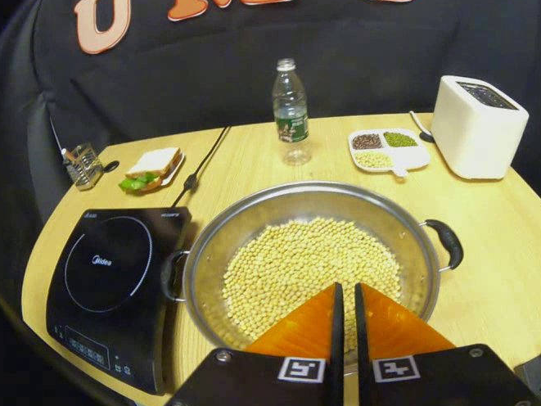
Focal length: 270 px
Is the point at (382, 128) or the wooden table at (524, 266) the nearer one?

Going with the wooden table at (524, 266).

Which of the point at (398, 296) and the point at (202, 253) is at the greater distance from the camera?

The point at (202, 253) is the farther one.

Guess how far the point at (137, 243) is from the lens. Measure in cm.

About 34.9 cm from the camera.

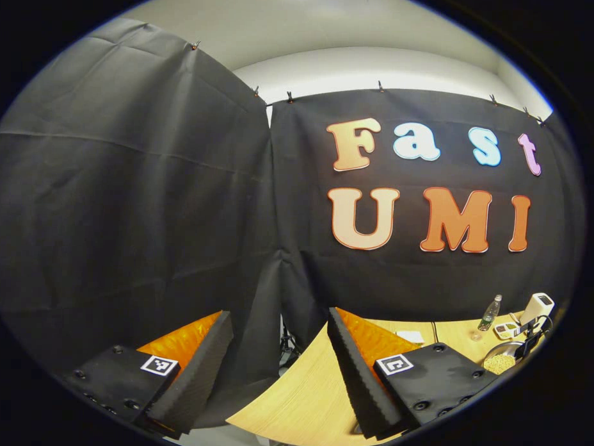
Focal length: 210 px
Is the point at (313, 116) or the point at (395, 305) the nearer one?

Going with the point at (395, 305).

Which of the point at (407, 145) and the point at (291, 234) is at the greater distance from the camera?

The point at (291, 234) is the farther one.

Guess how far the point at (329, 190) is from the lens. Measure in cm.

About 85.6 cm from the camera.

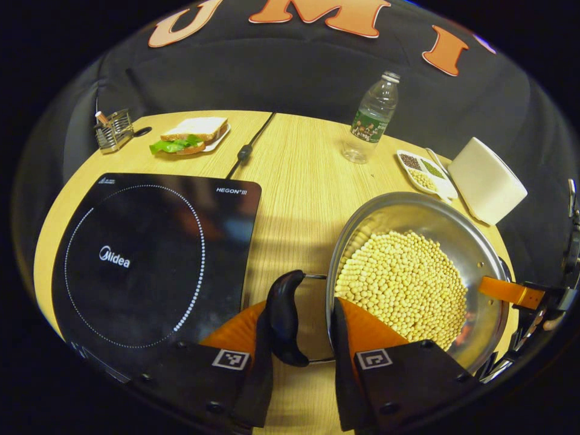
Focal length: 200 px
Is the point at (420, 106) or the sandwich at (190, 134) the nearer one?

Going with the sandwich at (190, 134).

Which of the point at (199, 144) and the point at (438, 244) is at the greater distance from the camera?

The point at (199, 144) is the farther one.

Guess how far the point at (311, 80) is from the lens. Measure in cm.

About 35.6 cm from the camera.

